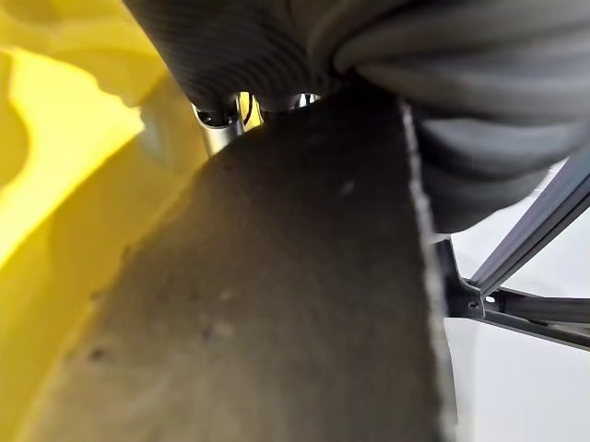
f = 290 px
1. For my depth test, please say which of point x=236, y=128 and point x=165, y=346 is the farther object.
point x=236, y=128
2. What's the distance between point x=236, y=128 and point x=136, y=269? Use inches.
2.5 inches
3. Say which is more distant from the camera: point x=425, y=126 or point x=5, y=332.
point x=5, y=332
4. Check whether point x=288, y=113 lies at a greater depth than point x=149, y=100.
no
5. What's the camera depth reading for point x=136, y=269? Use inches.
3.2 inches
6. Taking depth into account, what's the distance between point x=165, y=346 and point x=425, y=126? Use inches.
2.9 inches
